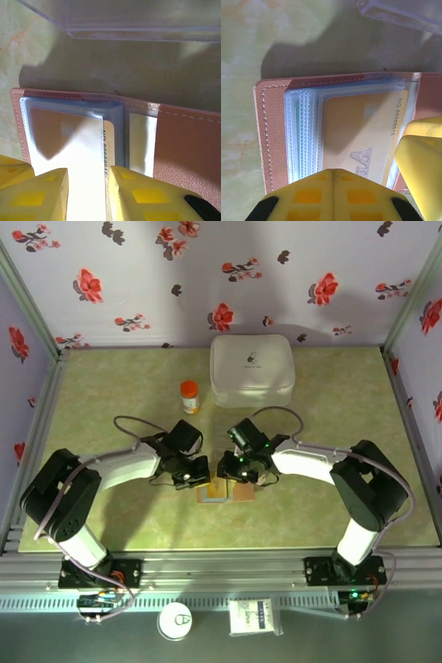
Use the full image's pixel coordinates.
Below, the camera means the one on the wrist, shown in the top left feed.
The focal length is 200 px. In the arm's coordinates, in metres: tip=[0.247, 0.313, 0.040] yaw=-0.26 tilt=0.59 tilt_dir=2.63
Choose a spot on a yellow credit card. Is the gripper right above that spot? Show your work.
Yellow credit card: at (78, 152)
Spot straight below the gripper: (99, 165)
Offset right in the image ≈ -0.012 m
Offset up in the image ≈ 0.004 m
Image right, in the arm's axes = (cos(yaw), sin(yaw)) = (cos(-0.26), sin(-0.26)) = (0.966, -0.257)
Image up, in the arm's axes = (-sin(yaw), cos(yaw)) = (0.257, 0.966)
Move = offset right · image right + offset up · image up = -0.012 · (0.966, -0.257) + 0.004 · (0.257, 0.966) = (-0.011, 0.007) m
New position = tip + move = (0.247, 0.313) + (-0.011, 0.007) = (0.236, 0.320) m
Length of the move = √((-0.011)² + 0.007²) = 0.013 m
Lined up (within 0.02 m)? 0.013 < 0.02, so yes
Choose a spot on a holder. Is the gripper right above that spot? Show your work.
Holder: at (201, 150)
Spot straight below the gripper: (99, 165)
Offset right in the image ≈ 0.043 m
Offset up in the image ≈ 0.014 m
Image right, in the arm's axes = (cos(yaw), sin(yaw)) = (cos(-0.26), sin(-0.26)) = (0.966, -0.257)
Image up, in the arm's axes = (-sin(yaw), cos(yaw)) = (0.257, 0.966)
Move = offset right · image right + offset up · image up = 0.043 · (0.966, -0.257) + 0.014 · (0.257, 0.966) = (0.045, 0.002) m
New position = tip + move = (0.247, 0.313) + (0.045, 0.002) = (0.292, 0.315) m
Length of the move = √(0.045² + 0.002²) = 0.045 m
Lined up (within 0.02 m)? 0.045 ≥ 0.02, so no
